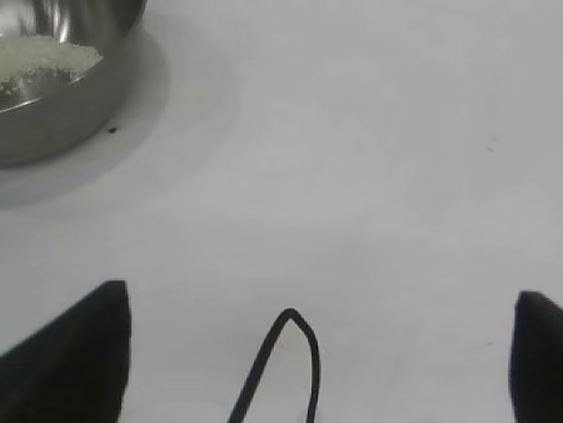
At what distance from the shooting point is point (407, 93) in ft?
1.572

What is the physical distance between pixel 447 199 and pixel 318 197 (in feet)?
0.279

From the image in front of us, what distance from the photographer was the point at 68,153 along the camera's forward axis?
44.8 centimetres

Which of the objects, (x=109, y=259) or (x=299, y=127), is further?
(x=299, y=127)

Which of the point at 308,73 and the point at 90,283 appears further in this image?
the point at 308,73

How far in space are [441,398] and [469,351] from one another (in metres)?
0.033

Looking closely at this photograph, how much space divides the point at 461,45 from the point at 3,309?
0.381 m

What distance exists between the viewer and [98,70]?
38.8cm

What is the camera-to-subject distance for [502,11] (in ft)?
1.776

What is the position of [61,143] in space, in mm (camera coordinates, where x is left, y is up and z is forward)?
(140, 44, 423)

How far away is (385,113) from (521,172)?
0.344 feet

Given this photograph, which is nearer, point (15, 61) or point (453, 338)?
point (453, 338)

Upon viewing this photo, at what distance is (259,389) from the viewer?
1.130ft

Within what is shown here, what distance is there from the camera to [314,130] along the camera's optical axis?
0.457 meters

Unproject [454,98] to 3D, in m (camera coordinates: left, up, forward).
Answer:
(-0.131, 0.086, 0.475)

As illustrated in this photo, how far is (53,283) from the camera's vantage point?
1.266ft

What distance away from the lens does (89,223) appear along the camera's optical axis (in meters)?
0.411

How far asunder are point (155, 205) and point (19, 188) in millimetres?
89

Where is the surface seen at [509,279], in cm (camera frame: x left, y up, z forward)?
(-13.7, -4.1, 38.0)

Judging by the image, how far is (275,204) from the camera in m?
0.417

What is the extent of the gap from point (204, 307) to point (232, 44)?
9.34 inches
